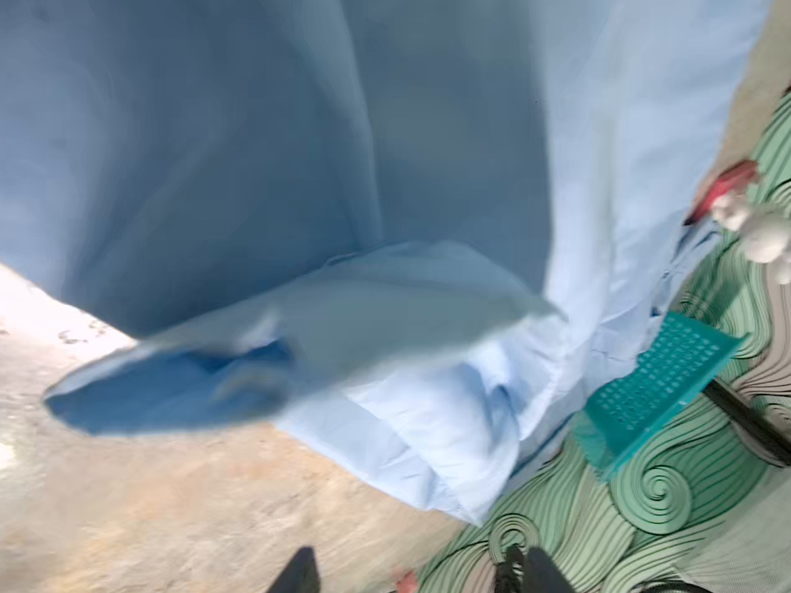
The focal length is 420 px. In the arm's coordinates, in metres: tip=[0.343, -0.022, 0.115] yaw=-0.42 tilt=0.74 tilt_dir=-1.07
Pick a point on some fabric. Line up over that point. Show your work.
Fabric: pixel (179, 119)
Where the gripper would land: (235, 277)
Error right in the picture ≈ 0.003 m
Error up in the picture ≈ 0.053 m
Picture right, in the arm's axes = (cos(yaw), sin(yaw)) = (cos(-0.42), sin(-0.42)) = (0.913, -0.408)
Picture up, in the arm's axes = (-sin(yaw), cos(yaw)) = (0.408, 0.913)
Move = error right × picture right + error up × picture up = 0.003 × (0.913, -0.408) + 0.053 × (0.408, 0.913) = (0.024, 0.047) m
Goal = tip + move = (0.343, -0.022) + (0.024, 0.047) = (0.367, 0.025) m
Distance to move = √(0.024² + 0.047²) = 0.053 m
Lined up already (within 0.02 m)? 0.053 ≥ 0.02, so no
